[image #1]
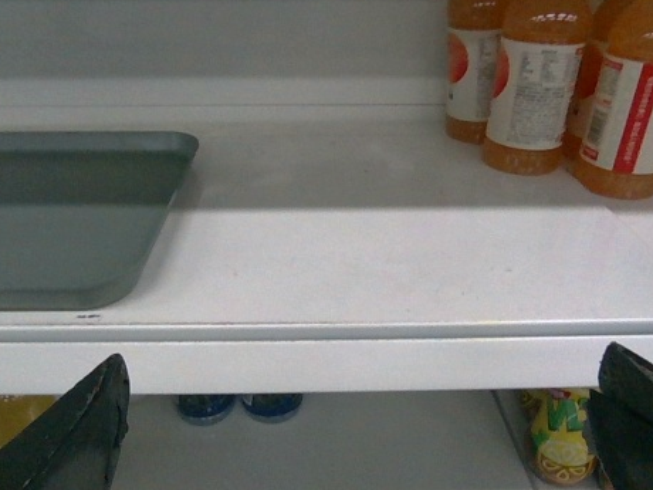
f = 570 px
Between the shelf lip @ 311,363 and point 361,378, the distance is 1.1 in.
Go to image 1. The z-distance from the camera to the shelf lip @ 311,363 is 11.8 in.
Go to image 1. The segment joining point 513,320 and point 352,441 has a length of 14.0 in.
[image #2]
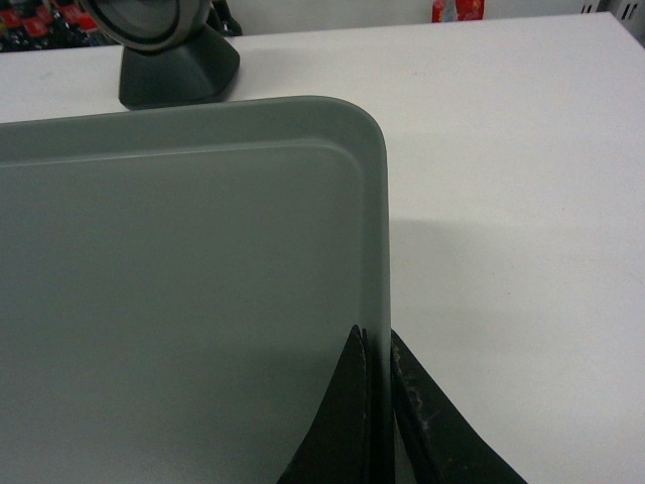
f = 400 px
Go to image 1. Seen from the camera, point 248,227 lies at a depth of 15.8 in.
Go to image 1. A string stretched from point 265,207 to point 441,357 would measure 7.4 in.
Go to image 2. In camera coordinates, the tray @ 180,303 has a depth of 4.9 in.
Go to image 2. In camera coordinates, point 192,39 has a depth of 13.1 in.
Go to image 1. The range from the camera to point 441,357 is 12.0 in.
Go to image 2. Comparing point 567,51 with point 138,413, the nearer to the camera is point 138,413.
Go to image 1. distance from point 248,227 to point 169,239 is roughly 2.2 in
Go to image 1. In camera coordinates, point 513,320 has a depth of 12.3 in.
